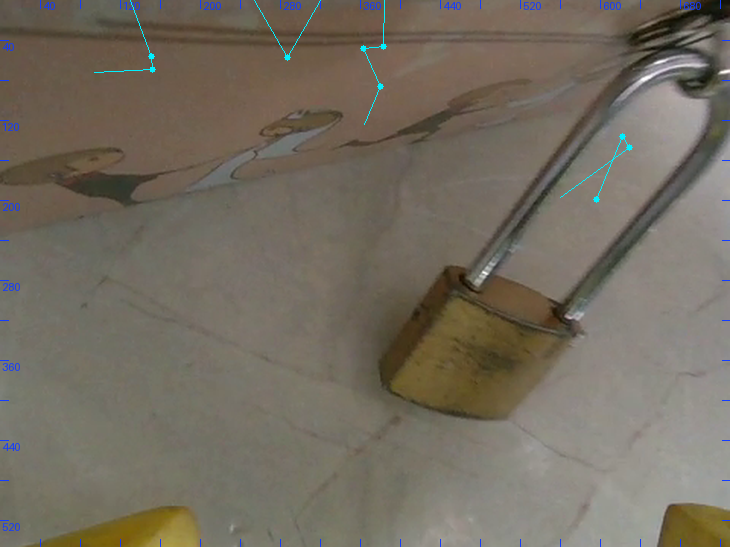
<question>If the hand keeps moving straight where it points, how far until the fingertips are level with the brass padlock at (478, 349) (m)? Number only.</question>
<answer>0.023</answer>
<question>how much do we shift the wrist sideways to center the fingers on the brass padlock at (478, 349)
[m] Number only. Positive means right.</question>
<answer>0.009</answer>
